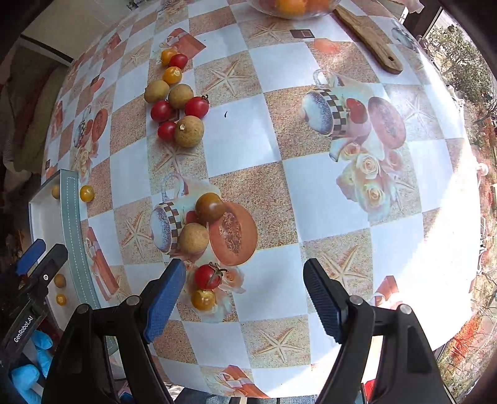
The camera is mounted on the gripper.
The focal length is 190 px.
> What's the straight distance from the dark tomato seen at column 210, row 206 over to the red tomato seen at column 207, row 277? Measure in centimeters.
The distance is about 5.5 centimeters.
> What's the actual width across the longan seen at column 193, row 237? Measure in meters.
Around 0.023 meters, I'd say.
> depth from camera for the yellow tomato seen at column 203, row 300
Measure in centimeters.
Somewhere near 14.5 centimeters.
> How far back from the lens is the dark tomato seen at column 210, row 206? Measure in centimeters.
Roughly 14.1 centimeters.
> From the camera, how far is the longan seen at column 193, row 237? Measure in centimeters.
The longan seen at column 193, row 237 sits about 14.0 centimeters away.
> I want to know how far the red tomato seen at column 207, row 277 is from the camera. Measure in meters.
0.143 meters, roughly.
